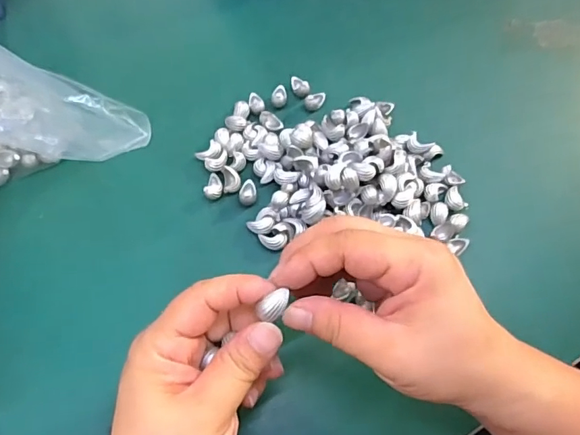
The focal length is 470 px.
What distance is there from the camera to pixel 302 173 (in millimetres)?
347

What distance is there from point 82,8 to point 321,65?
8.82 inches

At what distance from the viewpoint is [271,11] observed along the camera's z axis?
1.419ft

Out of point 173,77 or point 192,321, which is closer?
point 192,321

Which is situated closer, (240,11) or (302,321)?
(302,321)

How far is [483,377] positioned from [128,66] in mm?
360

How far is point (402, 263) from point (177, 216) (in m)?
0.20

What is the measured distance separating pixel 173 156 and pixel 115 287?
0.357 ft

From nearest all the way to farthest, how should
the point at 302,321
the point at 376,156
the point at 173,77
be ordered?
the point at 302,321 → the point at 376,156 → the point at 173,77

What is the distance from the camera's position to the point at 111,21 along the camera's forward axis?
0.43 m

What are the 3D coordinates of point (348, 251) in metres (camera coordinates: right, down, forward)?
(0.026, 0.015, 0.210)

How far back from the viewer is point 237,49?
41.4cm

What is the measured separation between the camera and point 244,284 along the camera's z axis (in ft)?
0.73

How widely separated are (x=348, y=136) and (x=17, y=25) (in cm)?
30.6

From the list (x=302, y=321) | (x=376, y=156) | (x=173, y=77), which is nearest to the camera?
(x=302, y=321)

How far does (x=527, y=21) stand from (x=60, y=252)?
43.8 cm

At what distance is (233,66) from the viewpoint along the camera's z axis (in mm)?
407

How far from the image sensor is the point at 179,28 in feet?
1.39

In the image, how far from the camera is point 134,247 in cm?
33.8

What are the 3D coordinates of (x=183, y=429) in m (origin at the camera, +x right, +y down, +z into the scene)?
(-0.046, 0.092, 0.202)

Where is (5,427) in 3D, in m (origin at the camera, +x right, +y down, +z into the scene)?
(-0.172, 0.127, 0.284)

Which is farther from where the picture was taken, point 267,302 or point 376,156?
point 376,156

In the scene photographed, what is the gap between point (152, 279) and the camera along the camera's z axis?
32.9cm
